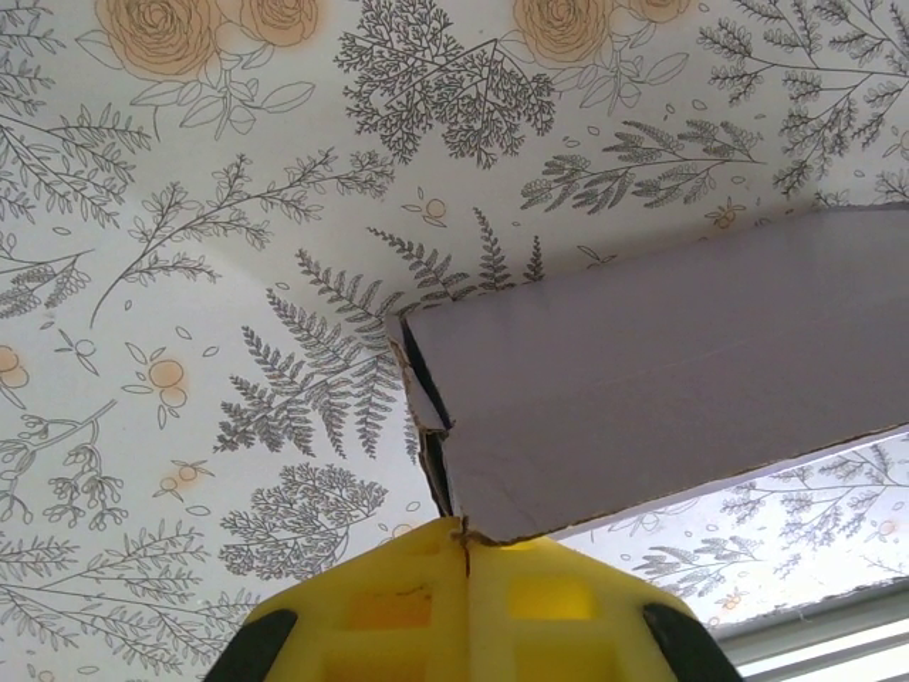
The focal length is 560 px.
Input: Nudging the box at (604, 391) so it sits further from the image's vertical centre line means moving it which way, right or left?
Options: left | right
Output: right
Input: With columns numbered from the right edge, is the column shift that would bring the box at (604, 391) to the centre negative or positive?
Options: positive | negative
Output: positive
